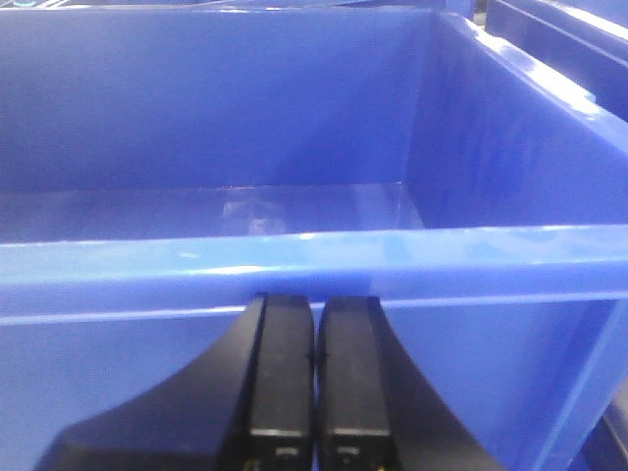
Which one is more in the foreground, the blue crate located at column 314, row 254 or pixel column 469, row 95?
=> Going with the blue crate located at column 314, row 254.
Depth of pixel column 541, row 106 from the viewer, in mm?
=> Depth: 226 millimeters.
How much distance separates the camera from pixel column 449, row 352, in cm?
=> It's about 15.0 centimeters away.
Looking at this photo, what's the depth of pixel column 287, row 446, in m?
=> The depth is 0.079 meters.
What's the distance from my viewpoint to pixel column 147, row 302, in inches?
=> That's 4.7 inches.
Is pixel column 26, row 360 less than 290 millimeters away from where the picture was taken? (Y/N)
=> Y.
